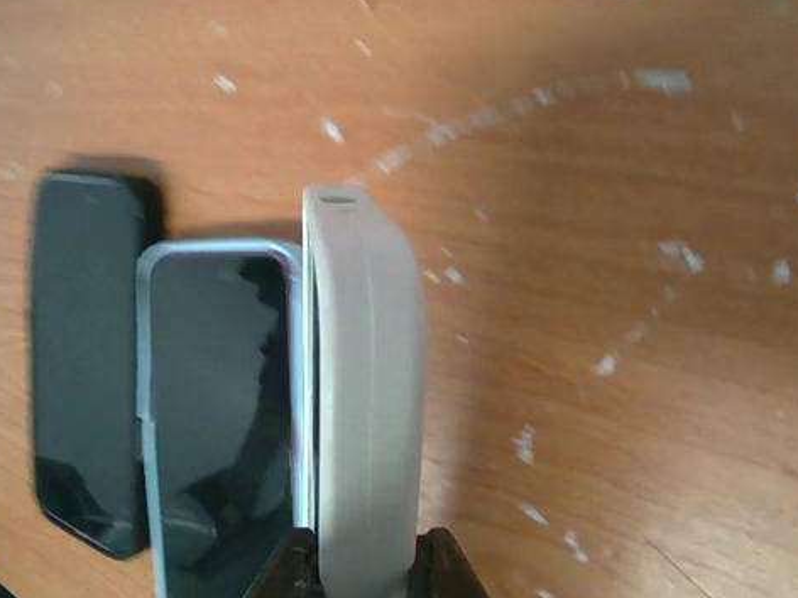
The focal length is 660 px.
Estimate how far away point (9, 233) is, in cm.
30.8
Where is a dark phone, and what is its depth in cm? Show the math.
Position in the image: (95, 222)
Opposite edges: (81, 537), (101, 175)
Apparent size = √((101 − 81)² + (537 − 175)²) = 363 px
True size ≈ 14.8 cm
Depth = focal length × true size ÷ apparent size = 660 × 14.8 ÷ 363 = 26.9 cm
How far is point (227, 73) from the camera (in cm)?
21.5
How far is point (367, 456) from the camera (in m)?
0.08
